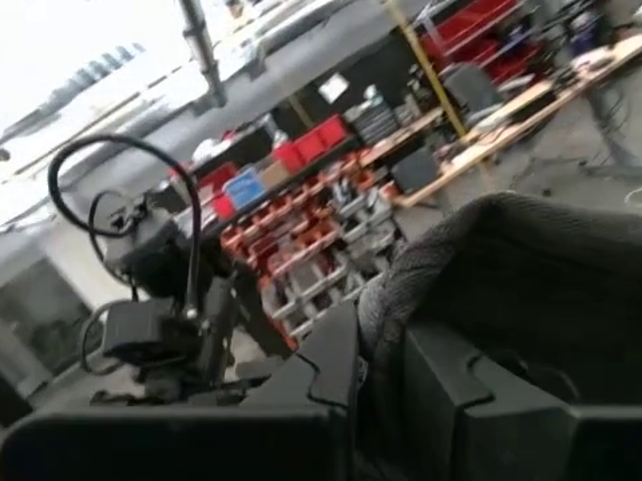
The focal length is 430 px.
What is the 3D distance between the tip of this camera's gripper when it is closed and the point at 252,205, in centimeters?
246.3

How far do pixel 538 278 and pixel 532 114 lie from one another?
2960mm

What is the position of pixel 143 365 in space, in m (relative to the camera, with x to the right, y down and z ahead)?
(-0.136, 0.096, 0.331)

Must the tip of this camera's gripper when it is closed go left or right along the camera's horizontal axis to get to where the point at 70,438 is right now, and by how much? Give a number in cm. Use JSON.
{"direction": "left", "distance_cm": 3.3}

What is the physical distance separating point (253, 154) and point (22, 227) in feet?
9.248

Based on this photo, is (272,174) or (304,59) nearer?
(272,174)

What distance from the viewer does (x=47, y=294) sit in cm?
509.4

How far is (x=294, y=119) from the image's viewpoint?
496.4 centimetres

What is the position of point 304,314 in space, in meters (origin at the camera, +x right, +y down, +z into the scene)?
(-0.099, 0.446, 2.591)

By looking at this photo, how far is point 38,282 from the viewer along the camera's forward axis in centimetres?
507.5

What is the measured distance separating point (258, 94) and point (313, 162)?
104.50 inches

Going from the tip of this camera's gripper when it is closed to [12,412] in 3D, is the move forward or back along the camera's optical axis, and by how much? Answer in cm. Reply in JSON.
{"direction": "forward", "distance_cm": 54.2}

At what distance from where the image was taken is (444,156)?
286.1 centimetres

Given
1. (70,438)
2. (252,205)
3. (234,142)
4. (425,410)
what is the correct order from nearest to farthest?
(70,438) < (425,410) < (252,205) < (234,142)

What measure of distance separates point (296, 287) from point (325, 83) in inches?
125.71

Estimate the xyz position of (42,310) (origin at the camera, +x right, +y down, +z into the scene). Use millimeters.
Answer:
(-3284, 828, 5076)

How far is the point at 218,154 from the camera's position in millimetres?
4806

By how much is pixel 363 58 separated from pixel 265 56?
113.0 cm

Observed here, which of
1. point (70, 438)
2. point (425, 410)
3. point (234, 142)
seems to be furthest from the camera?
point (234, 142)

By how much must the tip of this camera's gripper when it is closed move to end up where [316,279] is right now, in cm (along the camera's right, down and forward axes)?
(-3.9, 22.2, 252.8)

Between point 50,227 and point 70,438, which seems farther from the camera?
point 50,227

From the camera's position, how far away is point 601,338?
12.0cm

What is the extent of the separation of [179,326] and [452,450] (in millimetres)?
291

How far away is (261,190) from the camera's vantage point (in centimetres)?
255.4

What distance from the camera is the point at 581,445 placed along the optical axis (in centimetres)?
3.5

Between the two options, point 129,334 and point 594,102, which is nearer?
point 129,334

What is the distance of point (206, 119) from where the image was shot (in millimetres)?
4840
